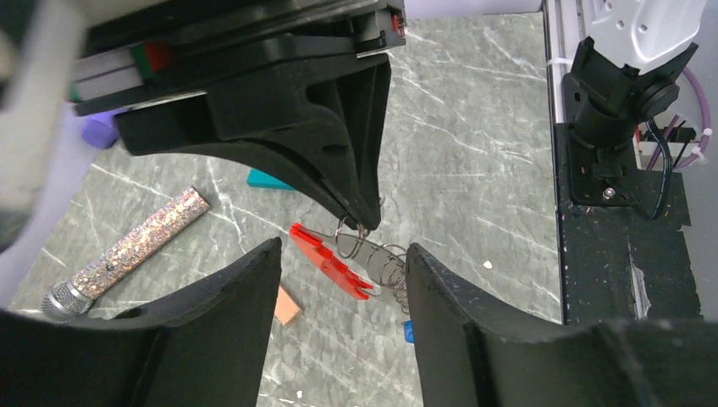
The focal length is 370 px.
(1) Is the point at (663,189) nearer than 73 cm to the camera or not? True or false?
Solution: true
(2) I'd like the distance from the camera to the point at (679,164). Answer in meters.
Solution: around 0.410 m
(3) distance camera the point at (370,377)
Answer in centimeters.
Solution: around 37.4 cm
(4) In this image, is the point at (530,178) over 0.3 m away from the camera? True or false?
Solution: true
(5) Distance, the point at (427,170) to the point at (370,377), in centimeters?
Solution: around 25.7 cm
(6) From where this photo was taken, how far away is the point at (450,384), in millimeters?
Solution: around 78 mm
